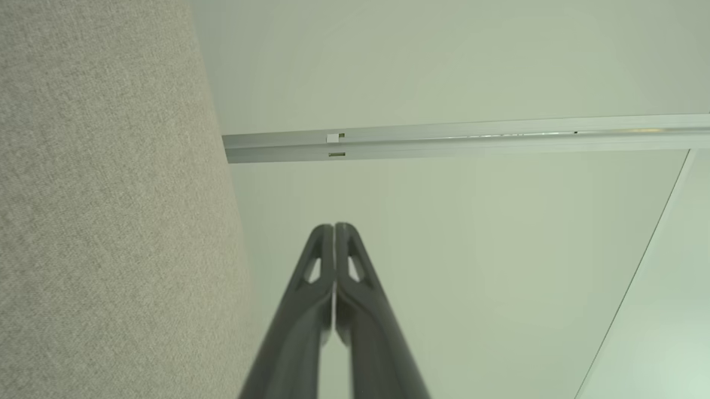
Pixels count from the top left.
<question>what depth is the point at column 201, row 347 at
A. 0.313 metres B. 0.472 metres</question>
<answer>A. 0.313 metres</answer>
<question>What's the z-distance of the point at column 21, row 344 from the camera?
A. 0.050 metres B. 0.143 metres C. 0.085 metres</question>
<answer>B. 0.143 metres</answer>
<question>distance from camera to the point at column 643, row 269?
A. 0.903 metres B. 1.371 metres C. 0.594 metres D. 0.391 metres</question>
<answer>A. 0.903 metres</answer>
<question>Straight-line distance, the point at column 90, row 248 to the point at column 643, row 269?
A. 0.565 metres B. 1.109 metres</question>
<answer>B. 1.109 metres</answer>
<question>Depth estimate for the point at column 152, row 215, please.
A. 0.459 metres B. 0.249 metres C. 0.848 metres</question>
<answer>B. 0.249 metres</answer>
